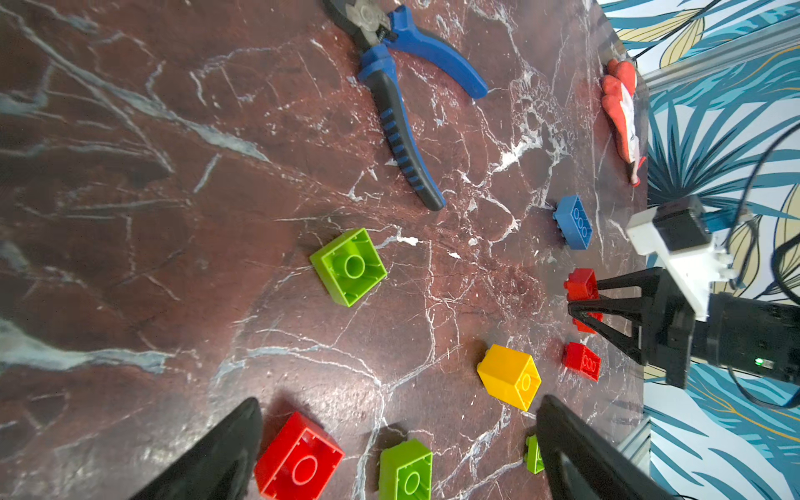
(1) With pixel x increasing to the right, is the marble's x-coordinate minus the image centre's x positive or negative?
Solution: Negative
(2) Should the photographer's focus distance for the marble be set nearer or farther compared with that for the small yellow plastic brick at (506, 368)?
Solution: Nearer
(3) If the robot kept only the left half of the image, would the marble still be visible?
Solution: Yes
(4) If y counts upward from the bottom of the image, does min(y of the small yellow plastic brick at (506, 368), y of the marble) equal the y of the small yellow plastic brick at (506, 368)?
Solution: Yes
